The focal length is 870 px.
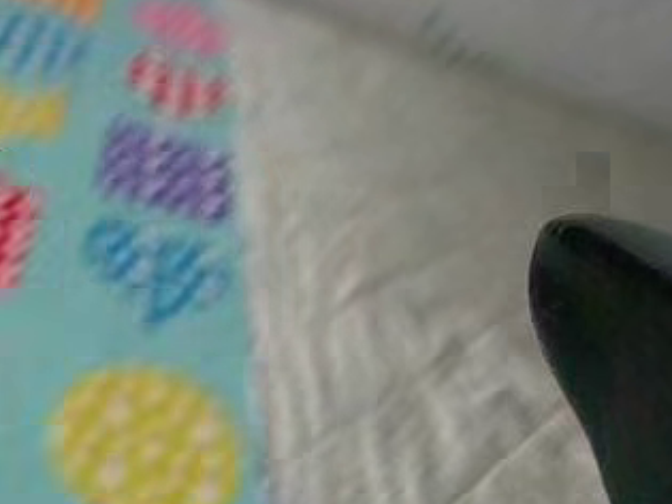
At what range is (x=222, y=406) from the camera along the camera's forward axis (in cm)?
62.0

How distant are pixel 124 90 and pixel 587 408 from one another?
856 mm

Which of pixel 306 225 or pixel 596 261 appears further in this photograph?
pixel 306 225

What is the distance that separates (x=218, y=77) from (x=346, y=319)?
15.41 inches

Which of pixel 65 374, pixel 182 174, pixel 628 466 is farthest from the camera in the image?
pixel 182 174

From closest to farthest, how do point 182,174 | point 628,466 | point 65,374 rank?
1. point 628,466
2. point 65,374
3. point 182,174

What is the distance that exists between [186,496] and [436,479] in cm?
20.5

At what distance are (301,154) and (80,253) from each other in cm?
35.7

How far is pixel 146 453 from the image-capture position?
557 mm

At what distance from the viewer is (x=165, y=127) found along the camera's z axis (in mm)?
878

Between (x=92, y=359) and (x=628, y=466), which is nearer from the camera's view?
(x=628, y=466)

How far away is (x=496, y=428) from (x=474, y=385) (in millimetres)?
46

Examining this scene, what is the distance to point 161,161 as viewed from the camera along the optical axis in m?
0.828

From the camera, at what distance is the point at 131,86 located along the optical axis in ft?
2.985

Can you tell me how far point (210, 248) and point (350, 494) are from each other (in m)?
0.248

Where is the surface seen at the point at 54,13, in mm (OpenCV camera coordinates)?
(-322, -273, 950)

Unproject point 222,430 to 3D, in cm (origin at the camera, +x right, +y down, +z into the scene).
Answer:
(-7.9, 12.2, 60.4)

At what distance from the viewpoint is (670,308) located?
0.082 m

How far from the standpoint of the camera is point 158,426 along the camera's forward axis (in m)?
0.580

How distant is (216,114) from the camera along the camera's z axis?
0.952 meters

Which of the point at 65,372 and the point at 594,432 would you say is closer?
the point at 594,432

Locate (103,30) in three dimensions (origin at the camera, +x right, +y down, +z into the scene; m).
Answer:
(-0.270, -0.258, 0.974)

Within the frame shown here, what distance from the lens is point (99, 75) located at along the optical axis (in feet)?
2.932
